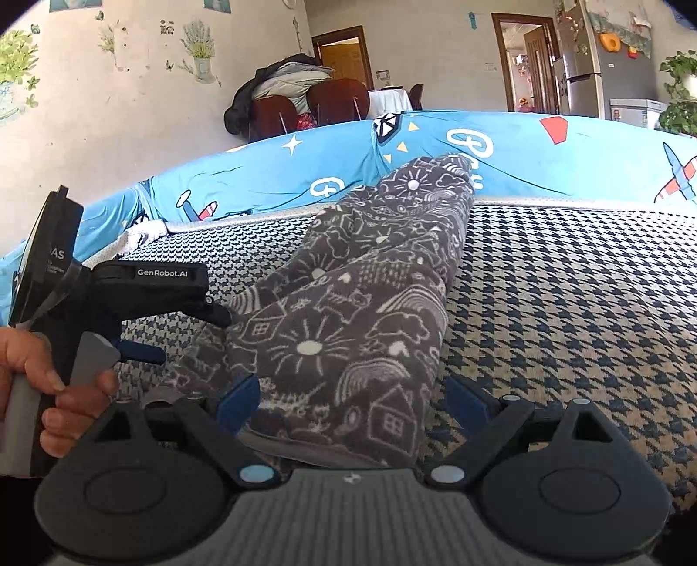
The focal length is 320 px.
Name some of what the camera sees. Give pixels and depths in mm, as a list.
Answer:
- blue cartoon-printed backrest (523,153): 486 mm
- houndstooth sofa cover (566,305): 258 mm
- garment (349,314): 237 mm

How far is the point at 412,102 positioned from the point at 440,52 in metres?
2.235

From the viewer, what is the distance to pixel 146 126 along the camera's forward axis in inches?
45.18

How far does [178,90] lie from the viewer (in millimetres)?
1276

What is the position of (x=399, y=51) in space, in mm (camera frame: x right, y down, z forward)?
(626, -3250, 3249)

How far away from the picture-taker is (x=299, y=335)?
0.224m

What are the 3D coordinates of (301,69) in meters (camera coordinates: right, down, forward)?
(-0.277, -1.311, 1.469)

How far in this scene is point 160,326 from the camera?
1.189 feet

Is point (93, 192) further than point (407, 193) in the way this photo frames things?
Yes

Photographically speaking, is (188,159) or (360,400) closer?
(360,400)

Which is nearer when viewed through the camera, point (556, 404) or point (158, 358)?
point (556, 404)

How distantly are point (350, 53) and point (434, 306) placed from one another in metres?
4.649

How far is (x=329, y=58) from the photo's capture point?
3.548 m

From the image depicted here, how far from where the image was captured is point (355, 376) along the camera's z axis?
0.599 feet

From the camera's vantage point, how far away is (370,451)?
148mm

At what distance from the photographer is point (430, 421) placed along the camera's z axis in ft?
0.629

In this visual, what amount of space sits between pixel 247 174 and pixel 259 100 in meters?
1.255

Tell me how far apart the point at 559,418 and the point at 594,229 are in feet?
1.468
